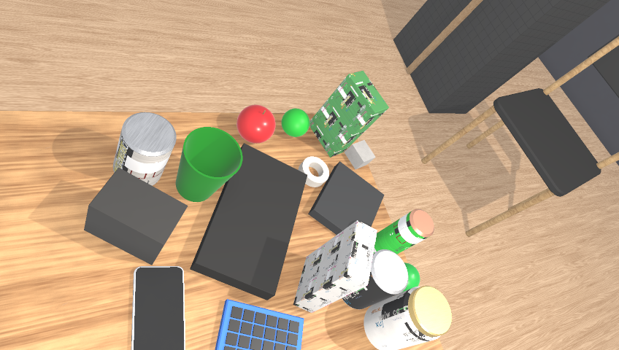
The box at (133, 216) sits twenty-three inches from the camera.
The distance separating the cup at (208, 160) and point (135, 141) is roughly six inches.
Comparing how far point (201, 149) and point (281, 108) are from the camera, the farther is point (281, 108).
The vector from point (227, 105) to the box at (133, 216) has a length of forty-four inches.
In camera coordinates, point (445, 100) has a depth of eighty-five inches.
The estimated depth of the cup at (208, 160) from the camera is twenty-nine inches.
The depth of point (227, 105) is sixty-five inches.
Of point (135, 141) and point (220, 121), the lower depth value goes to point (135, 141).
